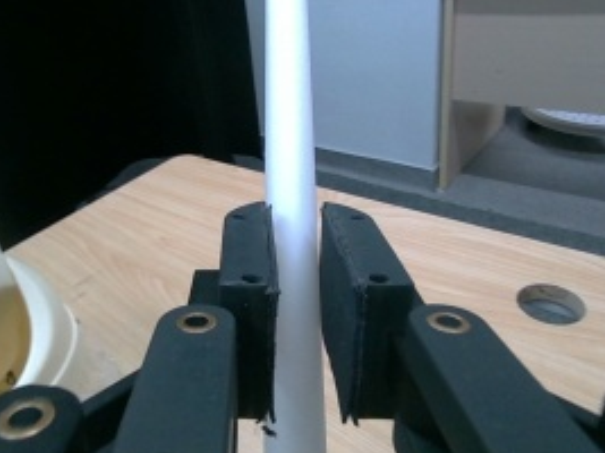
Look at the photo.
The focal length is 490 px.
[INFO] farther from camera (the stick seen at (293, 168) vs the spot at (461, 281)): the spot at (461, 281)
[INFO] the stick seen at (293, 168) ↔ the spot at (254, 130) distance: 1.7 m
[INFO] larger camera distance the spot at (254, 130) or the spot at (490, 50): the spot at (254, 130)
